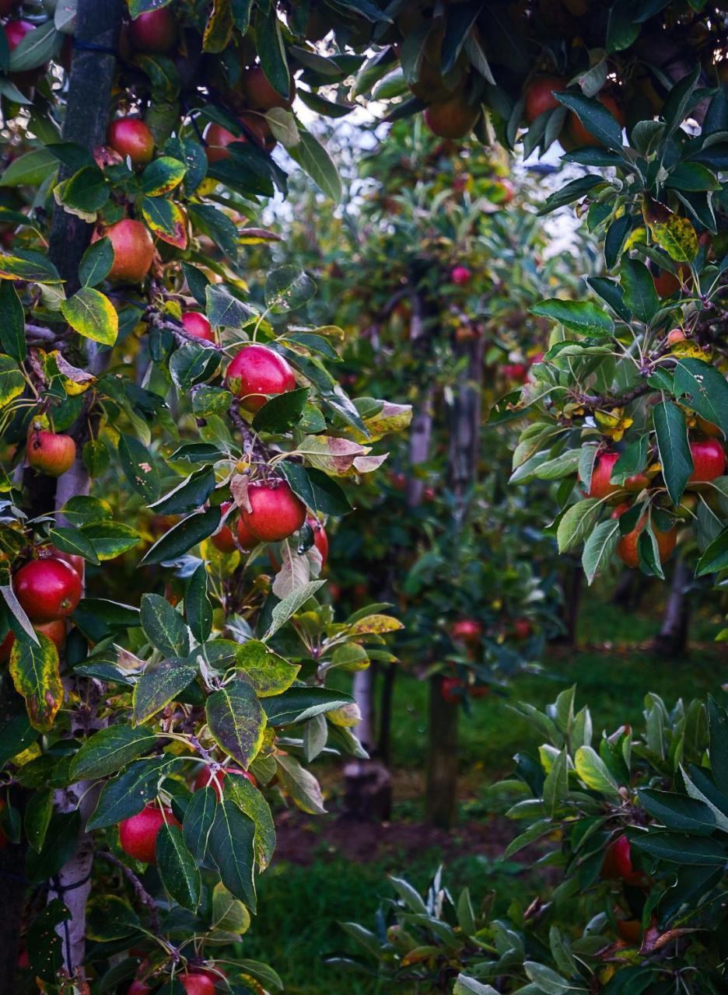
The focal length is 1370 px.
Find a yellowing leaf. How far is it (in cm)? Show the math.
Pixel: (671, 232)
Edge pixels: (646, 202), (693, 259)
Span in the image = sqrt((693 - 646)^2 + (259 - 202)^2) = 74 px
Real span ≈ 7.4 cm
Depth = focal length * real span / span in the image = 1370 * 7.4 / 74 = 137.0 cm
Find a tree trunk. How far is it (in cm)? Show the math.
Pixel: (462, 497)
Edge pixels: (439, 824), (470, 342)
Span in the image = sqrt((470 - 439)^2 + (824 - 342)^2) = 483 px
Real span ≈ 125.4 cm
Depth = focal length * real span / span in the image = 1370 * 125.4 / 483 = 355.7 cm
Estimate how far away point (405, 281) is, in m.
3.699
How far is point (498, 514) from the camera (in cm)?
355.5
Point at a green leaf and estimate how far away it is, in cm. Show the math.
Pixel: (234, 851)
Edge pixels: (223, 795), (251, 910)
Span in the image = sqrt((251 - 223)^2 + (910 - 795)^2) = 118 px
Real span ≈ 10.4 cm
Depth = focal length * real span / span in the image = 1370 * 10.4 / 118 = 120.7 cm
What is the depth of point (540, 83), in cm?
156.5
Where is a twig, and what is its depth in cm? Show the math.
Pixel: (137, 888)
Edge pixels: (106, 850), (160, 934)
Span in the image = sqrt((160 - 106)^2 + (934 - 850)^2) = 100 px
Real span ≈ 10.8 cm
Depth = focal length * real span / span in the image = 1370 * 10.8 / 100 = 148.0 cm
